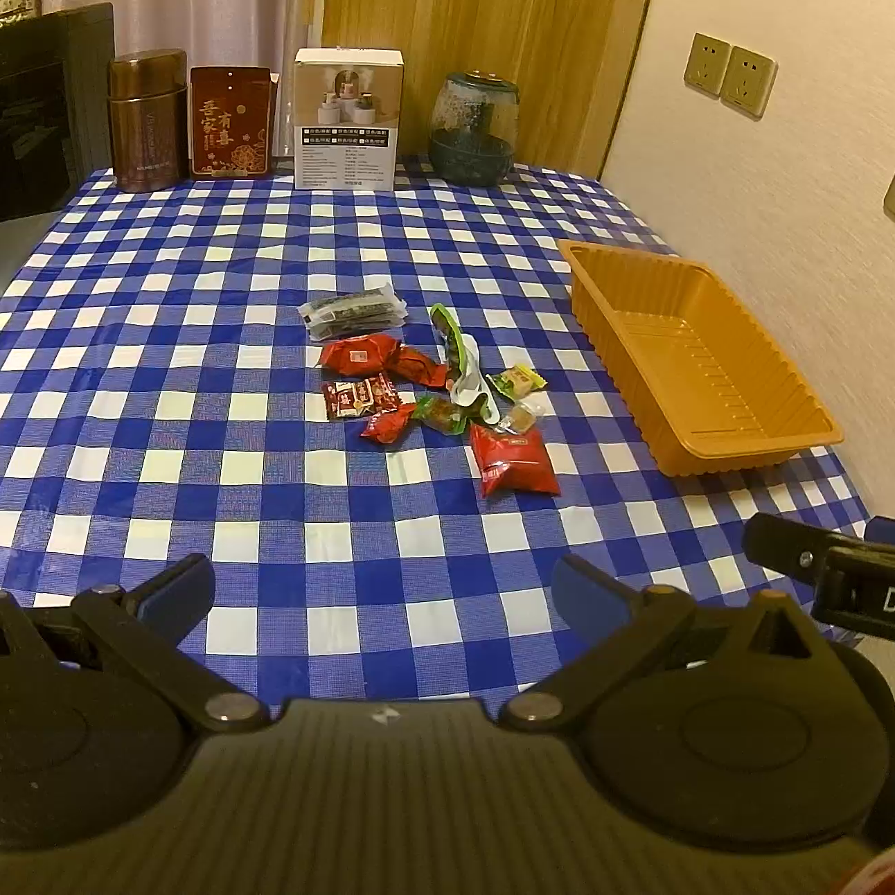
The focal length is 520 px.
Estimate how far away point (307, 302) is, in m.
0.47
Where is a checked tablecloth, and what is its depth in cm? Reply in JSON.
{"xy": [156, 438], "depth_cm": 34.0}
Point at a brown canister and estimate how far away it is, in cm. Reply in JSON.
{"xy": [149, 120], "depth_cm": 53.9}
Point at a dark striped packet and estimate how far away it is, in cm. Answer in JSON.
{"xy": [353, 314], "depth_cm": 42.6}
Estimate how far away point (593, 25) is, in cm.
58.3
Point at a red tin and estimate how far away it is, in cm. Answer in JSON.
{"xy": [230, 121], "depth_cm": 57.7}
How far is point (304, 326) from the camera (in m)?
0.44
